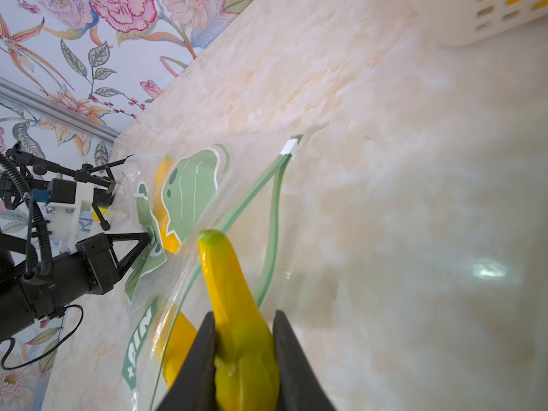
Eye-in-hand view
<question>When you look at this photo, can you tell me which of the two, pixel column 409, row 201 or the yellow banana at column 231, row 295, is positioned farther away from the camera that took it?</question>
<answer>Pixel column 409, row 201 is farther.</answer>
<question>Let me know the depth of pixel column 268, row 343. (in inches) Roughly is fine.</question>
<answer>Maybe 3 in.</answer>
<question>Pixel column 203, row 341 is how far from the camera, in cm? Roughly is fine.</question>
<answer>That's 8 cm.</answer>
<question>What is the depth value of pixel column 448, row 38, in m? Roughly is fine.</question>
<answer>Pixel column 448, row 38 sits about 0.17 m away.</answer>
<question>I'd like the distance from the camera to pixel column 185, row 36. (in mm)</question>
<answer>Looks like 446 mm.</answer>
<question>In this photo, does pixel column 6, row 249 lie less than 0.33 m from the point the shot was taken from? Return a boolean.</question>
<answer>true</answer>
